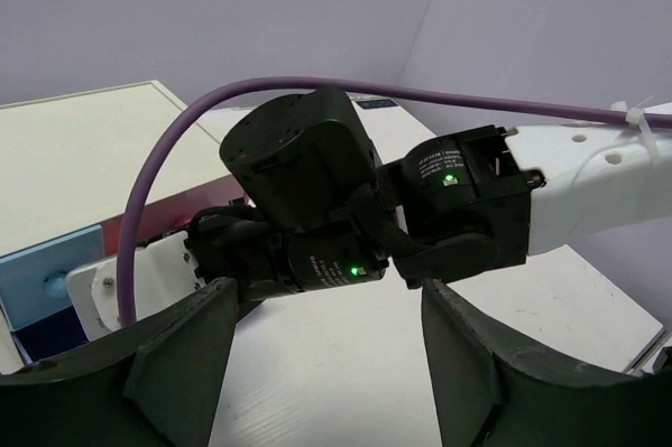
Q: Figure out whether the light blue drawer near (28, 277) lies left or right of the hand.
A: Left.
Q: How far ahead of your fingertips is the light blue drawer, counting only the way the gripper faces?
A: Approximately 0.091 m.
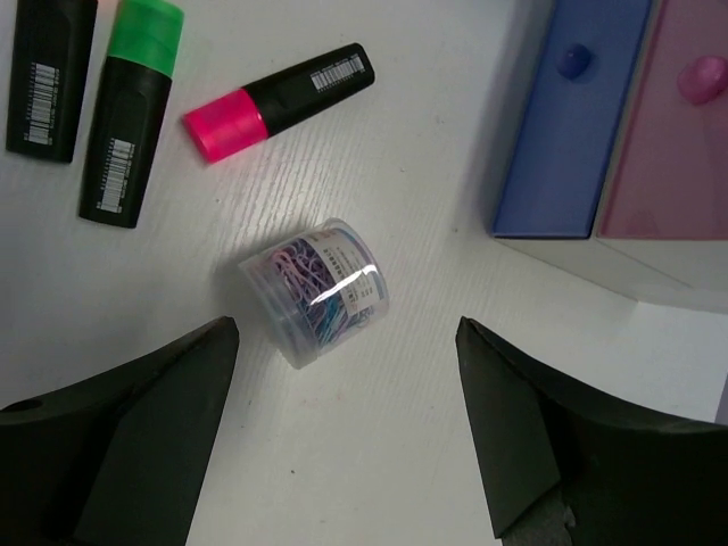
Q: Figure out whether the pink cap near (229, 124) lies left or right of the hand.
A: Left.
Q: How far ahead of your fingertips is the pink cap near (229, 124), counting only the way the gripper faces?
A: Approximately 0.112 m.
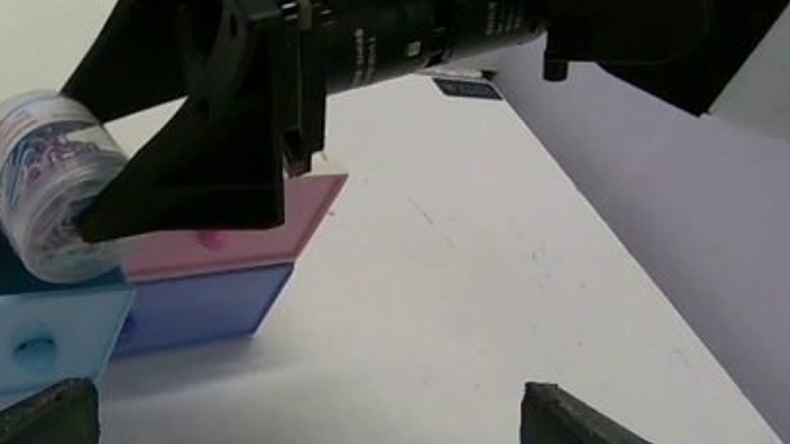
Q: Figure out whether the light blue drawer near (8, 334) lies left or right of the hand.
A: Left.
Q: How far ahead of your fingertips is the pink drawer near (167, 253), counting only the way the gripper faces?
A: Approximately 0.213 m.
